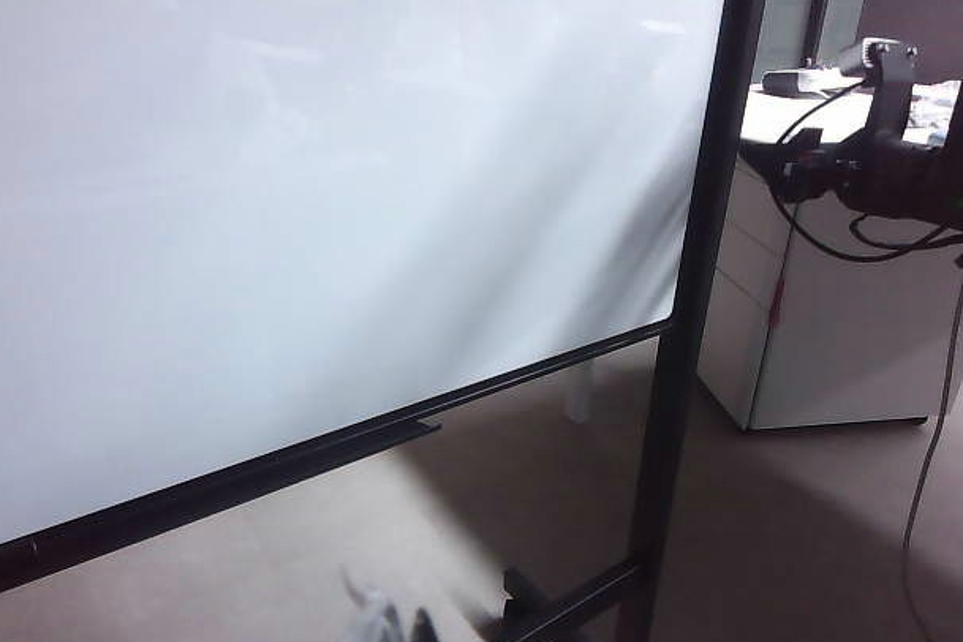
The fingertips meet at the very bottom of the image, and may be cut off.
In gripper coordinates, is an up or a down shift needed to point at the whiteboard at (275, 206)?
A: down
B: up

A: down

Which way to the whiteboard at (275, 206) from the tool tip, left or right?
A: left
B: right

A: left

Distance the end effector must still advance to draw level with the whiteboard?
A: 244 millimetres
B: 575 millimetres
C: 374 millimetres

C: 374 millimetres

